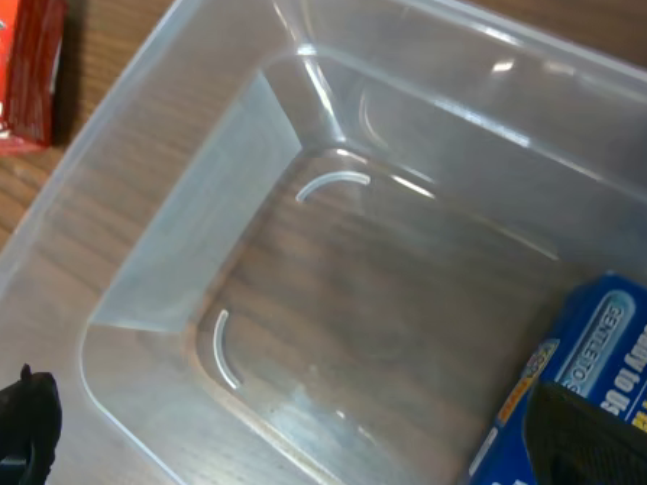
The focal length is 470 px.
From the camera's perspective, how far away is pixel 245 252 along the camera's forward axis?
0.636 ft

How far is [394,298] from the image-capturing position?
18.1 cm

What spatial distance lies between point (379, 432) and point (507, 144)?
0.119 m

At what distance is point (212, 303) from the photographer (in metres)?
0.192

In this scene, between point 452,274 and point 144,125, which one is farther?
point 144,125

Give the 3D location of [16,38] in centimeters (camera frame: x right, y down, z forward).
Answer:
(-13.4, -8.9, 19.4)

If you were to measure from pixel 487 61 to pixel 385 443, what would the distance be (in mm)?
153

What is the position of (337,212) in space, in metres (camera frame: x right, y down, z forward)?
(0.006, -0.012, 0.191)

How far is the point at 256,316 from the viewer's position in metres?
0.188

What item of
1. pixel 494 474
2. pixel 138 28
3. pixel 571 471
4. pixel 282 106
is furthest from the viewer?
pixel 138 28

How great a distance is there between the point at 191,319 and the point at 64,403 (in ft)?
0.223

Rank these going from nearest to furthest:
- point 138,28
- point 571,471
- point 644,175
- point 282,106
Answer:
point 571,471 → point 644,175 → point 282,106 → point 138,28

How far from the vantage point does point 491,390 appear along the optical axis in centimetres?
16.9

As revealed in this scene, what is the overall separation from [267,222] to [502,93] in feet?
0.350

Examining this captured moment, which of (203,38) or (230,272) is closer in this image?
(230,272)

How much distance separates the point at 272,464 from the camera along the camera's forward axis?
0.576ft

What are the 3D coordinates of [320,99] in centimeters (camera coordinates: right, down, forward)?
(-0.2, -6.1, 20.2)

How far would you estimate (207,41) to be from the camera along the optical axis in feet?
0.711

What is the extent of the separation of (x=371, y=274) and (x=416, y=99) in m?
0.074

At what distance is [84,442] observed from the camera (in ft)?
0.620

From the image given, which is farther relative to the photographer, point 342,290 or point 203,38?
point 203,38

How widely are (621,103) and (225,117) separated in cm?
15.7

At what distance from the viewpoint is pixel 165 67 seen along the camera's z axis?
0.218m
